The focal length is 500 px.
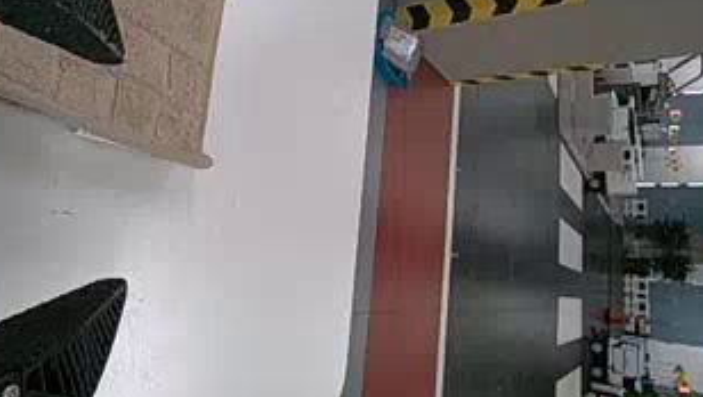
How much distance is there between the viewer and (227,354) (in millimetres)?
314

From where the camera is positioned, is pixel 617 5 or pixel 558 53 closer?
pixel 617 5

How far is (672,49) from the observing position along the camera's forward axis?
2319 mm

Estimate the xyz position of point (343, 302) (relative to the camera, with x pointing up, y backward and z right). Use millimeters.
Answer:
(-88, -429, -8)

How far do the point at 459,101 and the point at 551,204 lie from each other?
2989 mm

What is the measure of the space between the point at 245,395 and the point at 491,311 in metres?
3.653

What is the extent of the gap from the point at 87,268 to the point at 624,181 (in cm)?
906.8

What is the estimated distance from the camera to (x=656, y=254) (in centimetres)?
1331.6

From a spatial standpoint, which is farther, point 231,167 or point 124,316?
point 231,167

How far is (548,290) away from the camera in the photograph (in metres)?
5.572

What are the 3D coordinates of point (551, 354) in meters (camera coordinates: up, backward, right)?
(-1.701, -5.688, 2.162)

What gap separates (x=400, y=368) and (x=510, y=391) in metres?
2.143

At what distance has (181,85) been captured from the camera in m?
0.270

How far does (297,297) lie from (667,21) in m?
2.317

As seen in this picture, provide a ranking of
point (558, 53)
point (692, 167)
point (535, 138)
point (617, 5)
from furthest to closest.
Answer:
point (692, 167), point (535, 138), point (558, 53), point (617, 5)

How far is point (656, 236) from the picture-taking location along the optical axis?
13.415m

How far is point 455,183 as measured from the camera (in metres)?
3.114

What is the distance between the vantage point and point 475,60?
2.606 m

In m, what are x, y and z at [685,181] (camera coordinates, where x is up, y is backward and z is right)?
(0.451, -12.984, 8.317)

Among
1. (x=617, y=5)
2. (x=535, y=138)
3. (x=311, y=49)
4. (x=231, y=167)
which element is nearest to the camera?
(x=231, y=167)

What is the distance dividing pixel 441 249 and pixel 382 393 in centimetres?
91.9

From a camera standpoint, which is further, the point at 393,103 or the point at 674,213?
the point at 674,213

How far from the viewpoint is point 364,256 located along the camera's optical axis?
2121 mm
